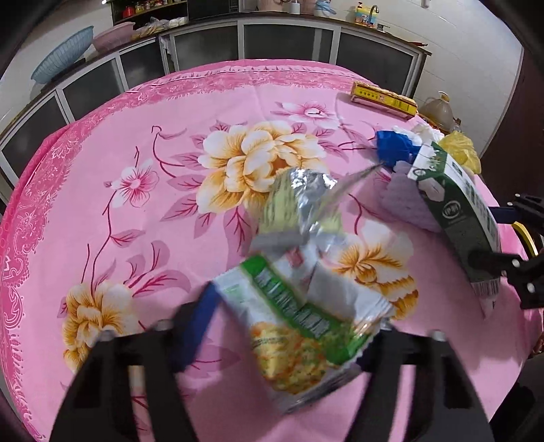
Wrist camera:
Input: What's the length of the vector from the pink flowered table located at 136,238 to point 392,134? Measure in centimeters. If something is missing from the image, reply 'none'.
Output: 26.8 cm
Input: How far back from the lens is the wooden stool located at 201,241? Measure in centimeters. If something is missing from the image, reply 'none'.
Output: none
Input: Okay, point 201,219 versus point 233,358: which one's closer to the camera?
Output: point 233,358
